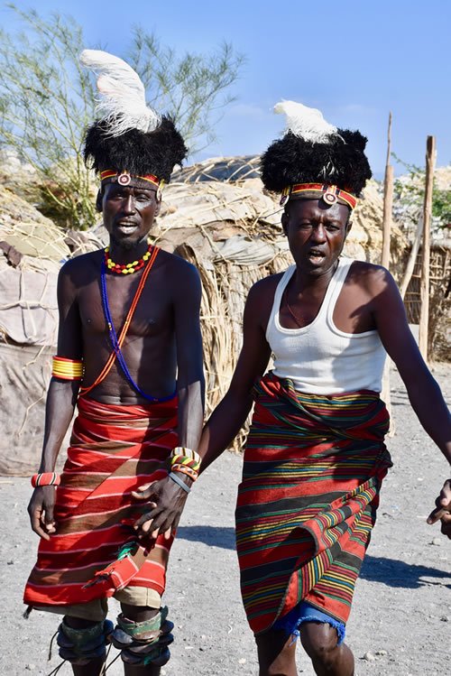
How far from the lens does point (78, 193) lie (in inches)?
511

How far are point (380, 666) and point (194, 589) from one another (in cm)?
120

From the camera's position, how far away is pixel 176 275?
2912 millimetres

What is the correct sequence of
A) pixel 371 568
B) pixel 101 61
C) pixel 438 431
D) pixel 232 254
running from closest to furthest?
1. pixel 438 431
2. pixel 101 61
3. pixel 371 568
4. pixel 232 254

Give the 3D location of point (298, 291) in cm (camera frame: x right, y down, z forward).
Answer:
(24, -15, 279)

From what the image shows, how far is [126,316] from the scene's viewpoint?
2.91 meters

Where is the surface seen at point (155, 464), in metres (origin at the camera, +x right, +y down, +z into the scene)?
(-0.23, 0.42, 2.85)

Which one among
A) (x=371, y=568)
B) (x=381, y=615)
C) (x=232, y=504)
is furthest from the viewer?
(x=232, y=504)

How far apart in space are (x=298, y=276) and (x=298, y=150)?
0.41 metres

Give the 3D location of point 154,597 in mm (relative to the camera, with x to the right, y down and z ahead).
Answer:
(-229, 839, 2750)

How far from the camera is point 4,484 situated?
6.56 meters

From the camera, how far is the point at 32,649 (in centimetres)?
370

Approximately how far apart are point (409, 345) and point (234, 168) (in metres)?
7.32

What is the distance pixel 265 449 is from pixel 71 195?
10.9 meters

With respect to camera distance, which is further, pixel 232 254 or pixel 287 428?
pixel 232 254

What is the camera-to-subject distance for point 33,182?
13.3 meters

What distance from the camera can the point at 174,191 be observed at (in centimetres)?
870

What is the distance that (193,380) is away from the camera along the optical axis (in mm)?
2801

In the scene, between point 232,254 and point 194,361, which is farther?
point 232,254

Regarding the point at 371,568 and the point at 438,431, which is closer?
the point at 438,431

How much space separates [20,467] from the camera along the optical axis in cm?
675

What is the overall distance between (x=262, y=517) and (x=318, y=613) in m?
0.35

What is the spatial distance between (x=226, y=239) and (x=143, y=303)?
513cm
